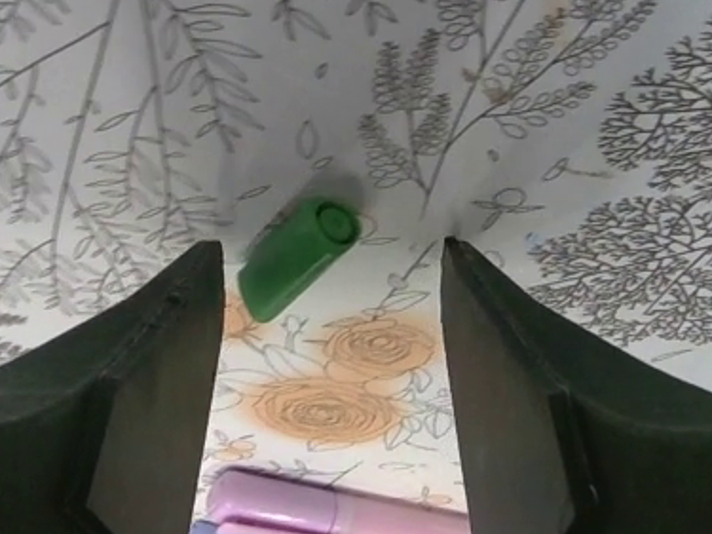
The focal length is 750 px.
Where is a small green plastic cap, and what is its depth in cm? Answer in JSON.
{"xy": [321, 230], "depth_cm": 13.9}
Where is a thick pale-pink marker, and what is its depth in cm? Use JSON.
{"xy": [257, 508], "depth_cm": 24.0}
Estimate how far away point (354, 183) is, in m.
0.138
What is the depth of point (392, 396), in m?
0.202
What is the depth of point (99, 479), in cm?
7.3
